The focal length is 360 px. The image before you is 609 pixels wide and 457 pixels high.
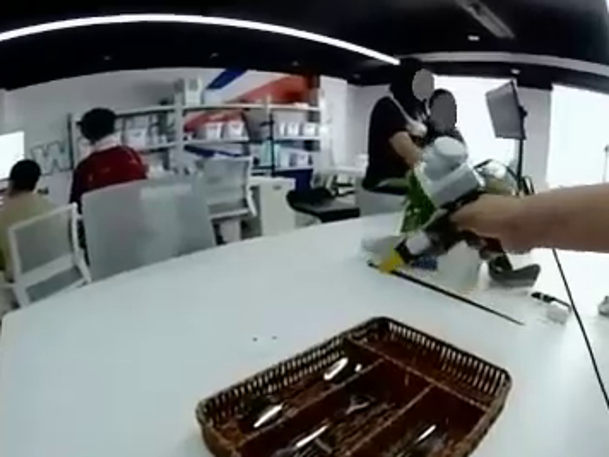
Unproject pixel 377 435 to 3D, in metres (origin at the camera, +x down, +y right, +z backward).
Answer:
(0.217, 0.080, -0.332)

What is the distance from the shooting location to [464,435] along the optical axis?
352 millimetres

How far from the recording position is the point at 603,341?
0.57 metres

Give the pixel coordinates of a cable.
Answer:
[591, 353]

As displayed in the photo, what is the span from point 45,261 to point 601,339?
2.32 metres

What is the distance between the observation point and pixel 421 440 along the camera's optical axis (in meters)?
0.35

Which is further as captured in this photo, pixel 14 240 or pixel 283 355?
pixel 14 240

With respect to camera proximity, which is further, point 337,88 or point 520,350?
point 337,88

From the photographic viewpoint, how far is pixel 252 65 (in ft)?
15.98

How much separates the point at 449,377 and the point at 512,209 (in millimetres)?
274

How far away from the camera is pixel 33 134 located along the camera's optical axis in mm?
3485

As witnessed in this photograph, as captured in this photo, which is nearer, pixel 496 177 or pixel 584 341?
pixel 584 341

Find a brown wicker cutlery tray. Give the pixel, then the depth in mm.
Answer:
(464, 373), 460 mm

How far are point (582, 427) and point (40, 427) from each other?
791 mm

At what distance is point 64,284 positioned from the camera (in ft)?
5.41

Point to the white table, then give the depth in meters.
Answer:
[130, 360], 0.526 meters

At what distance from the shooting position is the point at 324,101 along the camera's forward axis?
18.871 feet

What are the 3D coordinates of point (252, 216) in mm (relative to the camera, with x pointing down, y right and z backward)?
(-109, -442, -3068)

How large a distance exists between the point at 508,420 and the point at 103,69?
5.02 metres

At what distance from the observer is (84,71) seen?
3.66 metres
